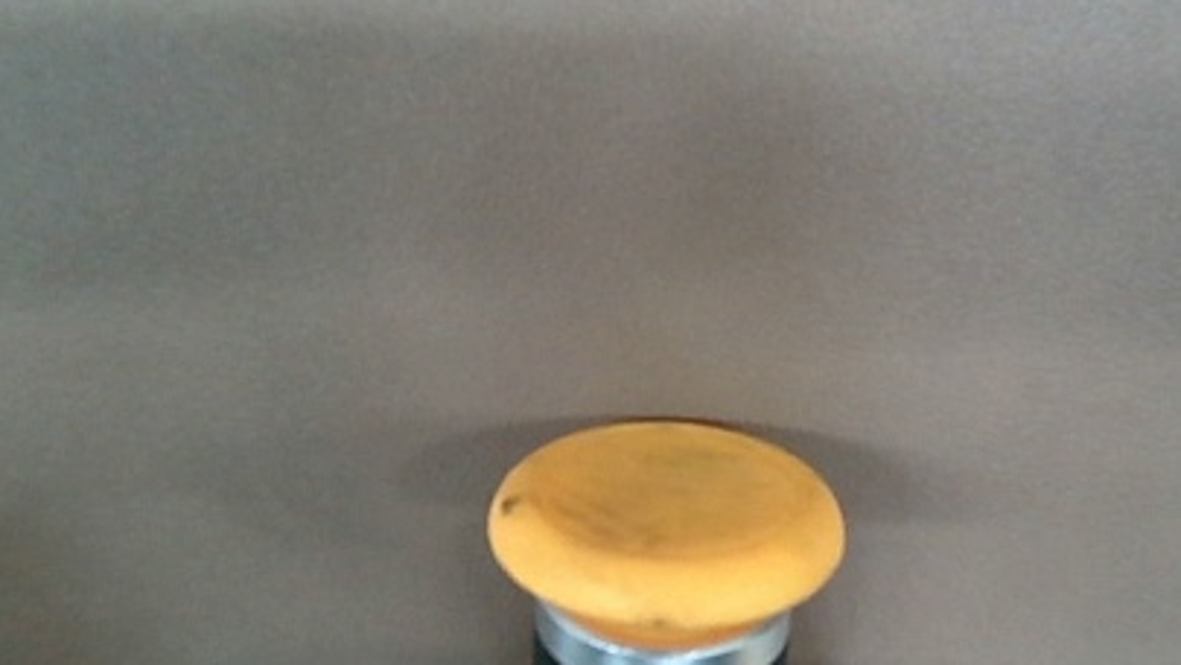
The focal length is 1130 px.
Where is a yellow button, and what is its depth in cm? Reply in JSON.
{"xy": [669, 535], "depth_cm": 11.9}
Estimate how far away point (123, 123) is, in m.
0.127
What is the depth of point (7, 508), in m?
0.143
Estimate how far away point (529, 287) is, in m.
0.135
